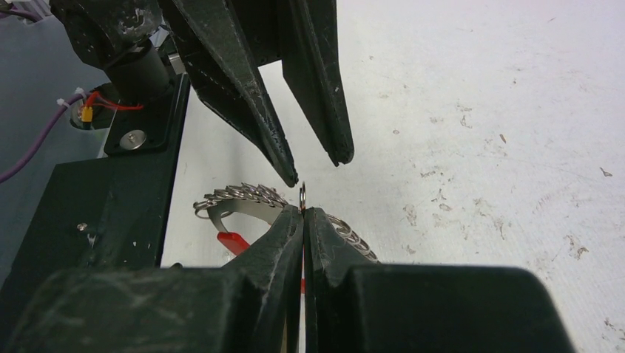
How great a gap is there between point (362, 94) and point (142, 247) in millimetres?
288

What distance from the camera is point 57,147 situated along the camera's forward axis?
1.216 feet

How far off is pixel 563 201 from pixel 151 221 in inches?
15.00

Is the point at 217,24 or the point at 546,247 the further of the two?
the point at 546,247

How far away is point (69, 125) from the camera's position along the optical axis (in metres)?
0.390

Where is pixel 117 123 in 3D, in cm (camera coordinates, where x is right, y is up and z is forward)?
(-23.1, 6.3, 37.6)

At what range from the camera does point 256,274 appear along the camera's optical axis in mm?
72

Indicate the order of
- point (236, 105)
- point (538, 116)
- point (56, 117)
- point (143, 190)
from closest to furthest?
point (236, 105)
point (143, 190)
point (538, 116)
point (56, 117)

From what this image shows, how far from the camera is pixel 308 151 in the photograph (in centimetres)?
34.3

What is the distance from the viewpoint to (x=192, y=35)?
0.146 m

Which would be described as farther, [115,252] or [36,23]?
[36,23]

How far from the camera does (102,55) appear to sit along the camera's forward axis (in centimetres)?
32.0

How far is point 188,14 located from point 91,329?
0.365 ft

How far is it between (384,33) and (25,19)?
62.5 centimetres

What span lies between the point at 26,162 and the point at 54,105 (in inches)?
3.76

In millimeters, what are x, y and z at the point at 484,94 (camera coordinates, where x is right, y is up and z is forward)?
(202, 96, 376)

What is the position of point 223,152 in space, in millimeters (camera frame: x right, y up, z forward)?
(-97, 26, 350)

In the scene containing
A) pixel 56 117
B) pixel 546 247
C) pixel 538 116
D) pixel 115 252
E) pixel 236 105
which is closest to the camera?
pixel 236 105

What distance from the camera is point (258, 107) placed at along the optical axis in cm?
12.5

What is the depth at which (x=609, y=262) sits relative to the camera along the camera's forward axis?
0.840 feet

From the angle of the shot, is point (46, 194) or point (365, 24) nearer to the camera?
point (46, 194)

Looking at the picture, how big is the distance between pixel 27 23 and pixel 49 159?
1.212 ft

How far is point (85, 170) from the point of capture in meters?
0.345
